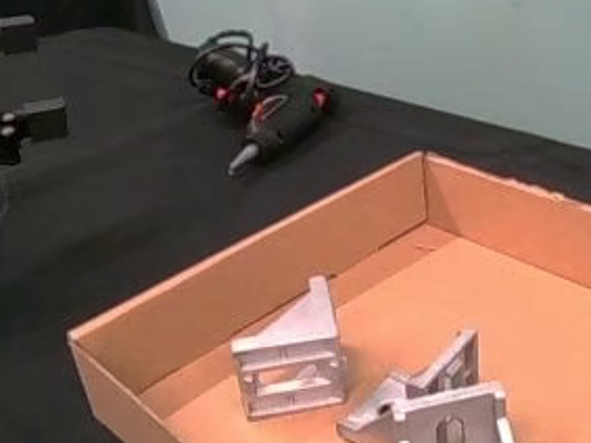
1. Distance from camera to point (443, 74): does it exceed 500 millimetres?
yes
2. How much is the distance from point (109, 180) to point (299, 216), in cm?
~20.1 centimetres
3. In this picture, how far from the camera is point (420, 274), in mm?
~393 millimetres
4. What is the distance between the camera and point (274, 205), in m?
~0.475 metres
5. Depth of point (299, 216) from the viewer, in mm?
~376 millimetres
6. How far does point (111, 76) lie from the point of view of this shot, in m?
~0.726 metres
